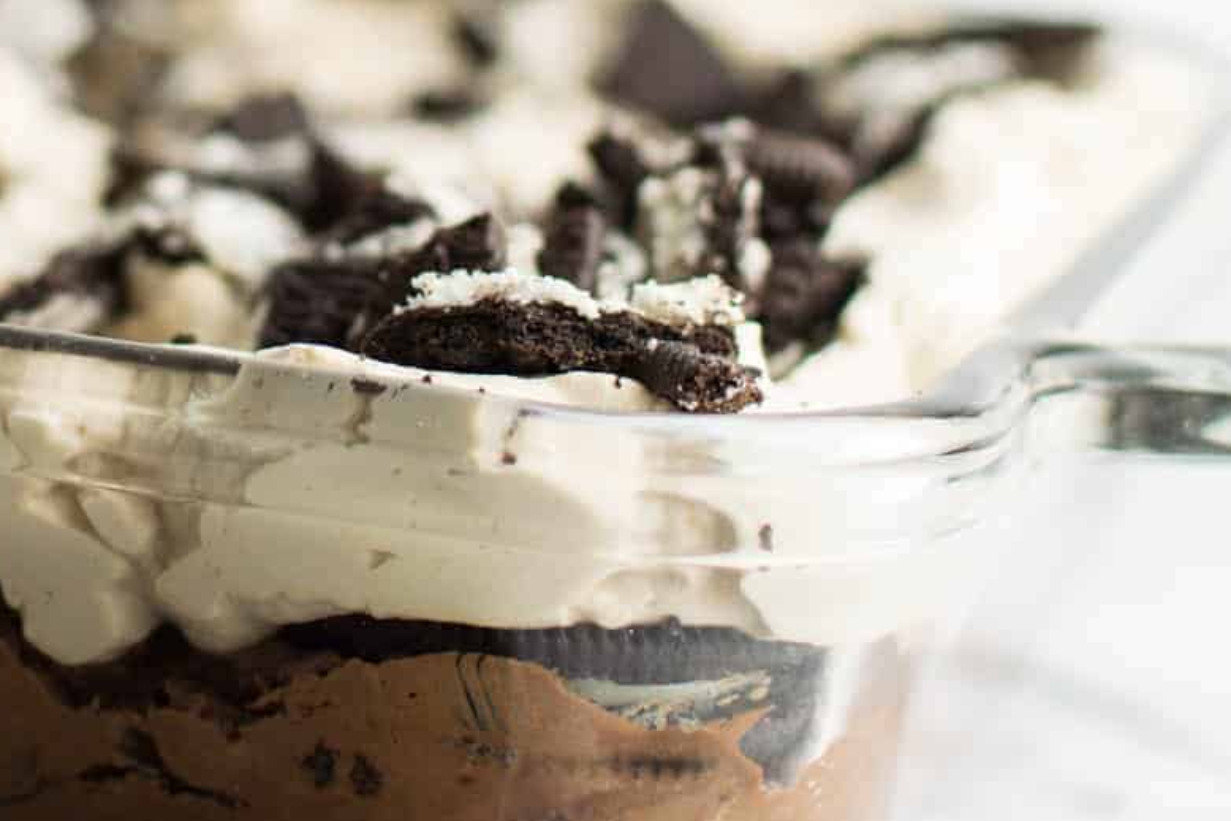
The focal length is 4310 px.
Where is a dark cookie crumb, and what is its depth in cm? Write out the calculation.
Position in the image: (565, 350)
Endpoints: (371, 331), (755, 374)
Size in pixels = sqrt((755 - 371)^2 + (374 - 331)^2) = 386 px
Actual size ≈ 3.3 cm
Depth = focal length * actual size / size in pixels = 4310 * 3.3 / 386 = 36.8 cm
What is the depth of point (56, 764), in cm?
37.3
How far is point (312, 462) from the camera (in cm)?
35.1
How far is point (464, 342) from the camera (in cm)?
36.6
